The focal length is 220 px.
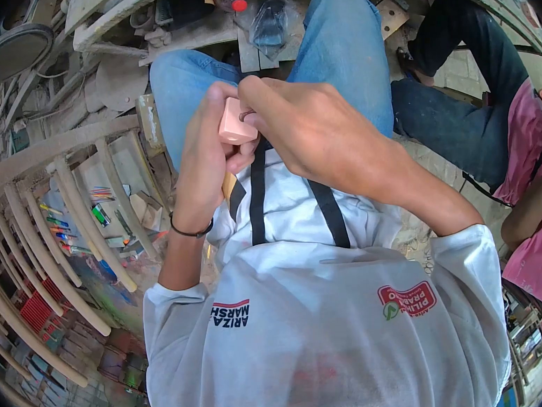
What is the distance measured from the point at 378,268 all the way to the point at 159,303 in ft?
1.032

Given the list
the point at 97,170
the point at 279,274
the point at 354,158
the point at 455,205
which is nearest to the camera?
the point at 354,158

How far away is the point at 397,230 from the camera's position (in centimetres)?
31.3

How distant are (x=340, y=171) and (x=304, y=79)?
8.76 inches

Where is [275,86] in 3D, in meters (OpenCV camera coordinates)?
(0.002, -0.080, 0.131)

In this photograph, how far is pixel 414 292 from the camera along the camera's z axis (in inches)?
6.97

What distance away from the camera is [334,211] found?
27.8 centimetres

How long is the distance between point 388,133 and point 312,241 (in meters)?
0.201

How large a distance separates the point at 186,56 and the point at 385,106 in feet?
1.205

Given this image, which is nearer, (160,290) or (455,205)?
(455,205)

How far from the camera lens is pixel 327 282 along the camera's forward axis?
232 mm

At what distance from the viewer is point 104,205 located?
24.94 inches

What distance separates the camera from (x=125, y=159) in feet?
1.872

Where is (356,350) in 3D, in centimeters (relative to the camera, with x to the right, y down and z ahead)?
(7.0, 12.0, 13.6)

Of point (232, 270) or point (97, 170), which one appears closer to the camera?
point (232, 270)

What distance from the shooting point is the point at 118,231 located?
26.53 inches

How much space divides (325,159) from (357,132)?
2.9 cm

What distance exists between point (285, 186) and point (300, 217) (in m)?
0.045

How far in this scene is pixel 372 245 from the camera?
0.963ft

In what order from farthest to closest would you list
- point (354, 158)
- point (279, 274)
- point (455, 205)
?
point (279, 274), point (455, 205), point (354, 158)

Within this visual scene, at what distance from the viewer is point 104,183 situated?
602 millimetres

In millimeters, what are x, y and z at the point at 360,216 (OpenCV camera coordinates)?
(122, 18, 275)

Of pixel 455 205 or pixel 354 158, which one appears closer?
pixel 354 158
